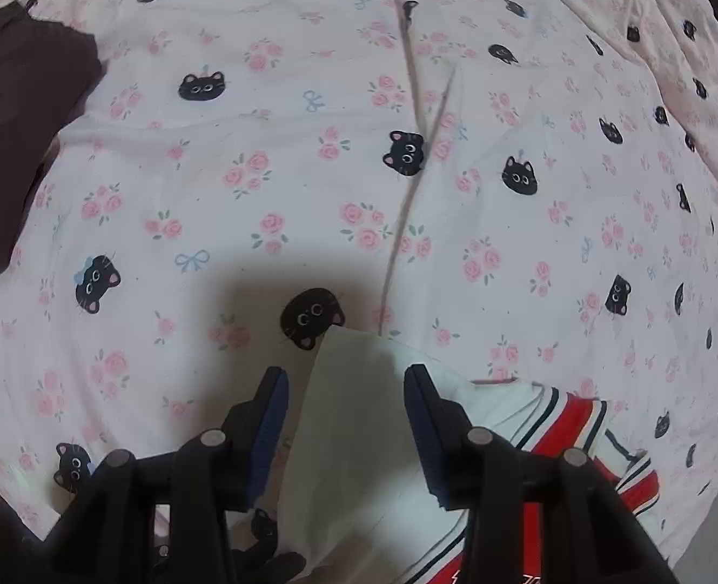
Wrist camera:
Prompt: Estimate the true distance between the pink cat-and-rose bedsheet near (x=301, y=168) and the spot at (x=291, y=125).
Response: 3 cm.

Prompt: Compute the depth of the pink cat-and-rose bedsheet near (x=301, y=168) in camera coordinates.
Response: 18 cm.

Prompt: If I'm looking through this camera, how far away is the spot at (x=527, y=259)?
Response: 19 cm.

